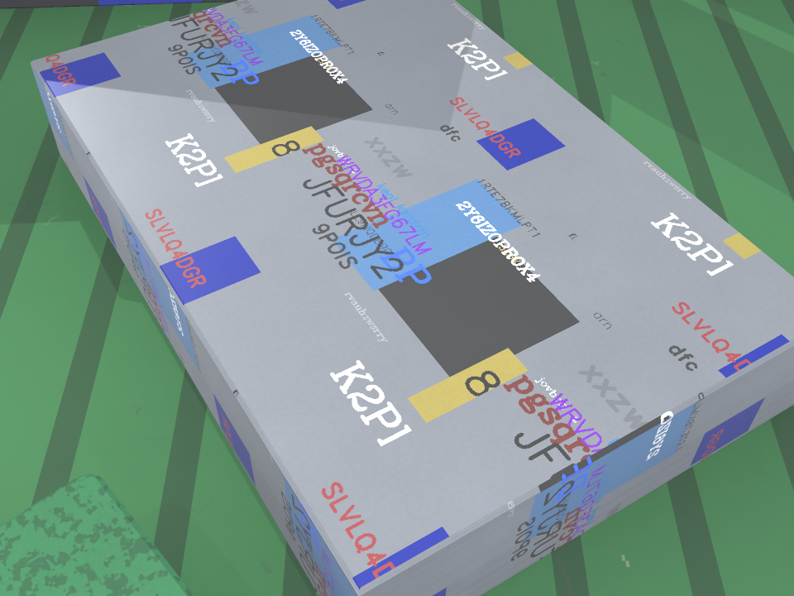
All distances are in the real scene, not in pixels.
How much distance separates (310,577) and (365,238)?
68mm

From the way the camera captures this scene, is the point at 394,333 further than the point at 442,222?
No

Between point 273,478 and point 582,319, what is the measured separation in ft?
0.214

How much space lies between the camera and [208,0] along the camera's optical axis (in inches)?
12.19

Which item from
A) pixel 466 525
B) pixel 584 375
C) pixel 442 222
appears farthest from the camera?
pixel 442 222

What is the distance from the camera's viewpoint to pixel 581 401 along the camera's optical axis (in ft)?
0.547

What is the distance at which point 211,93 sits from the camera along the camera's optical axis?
0.226 m

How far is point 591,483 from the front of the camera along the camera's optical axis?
0.546ft

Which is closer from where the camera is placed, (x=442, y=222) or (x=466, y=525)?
(x=466, y=525)

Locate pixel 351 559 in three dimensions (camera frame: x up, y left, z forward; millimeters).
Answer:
(-41, 7, 146)

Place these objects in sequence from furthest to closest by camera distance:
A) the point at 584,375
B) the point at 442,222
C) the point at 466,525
1. the point at 442,222
2. the point at 584,375
3. the point at 466,525

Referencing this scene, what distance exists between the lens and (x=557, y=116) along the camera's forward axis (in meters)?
0.222

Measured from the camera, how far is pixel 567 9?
311 mm

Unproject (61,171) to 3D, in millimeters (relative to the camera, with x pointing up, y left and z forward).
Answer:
(34, 91, 253)

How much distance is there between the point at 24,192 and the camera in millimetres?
247

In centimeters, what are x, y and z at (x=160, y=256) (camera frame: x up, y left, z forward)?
(0.8, 4.8, 18.9)

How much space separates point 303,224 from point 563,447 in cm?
7.3

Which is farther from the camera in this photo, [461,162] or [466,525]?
[461,162]

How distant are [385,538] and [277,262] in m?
0.064

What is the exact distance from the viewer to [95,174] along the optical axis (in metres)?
0.211

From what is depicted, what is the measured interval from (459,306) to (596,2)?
176 mm

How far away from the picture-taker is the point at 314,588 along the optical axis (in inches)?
6.84

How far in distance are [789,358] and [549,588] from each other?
0.210ft
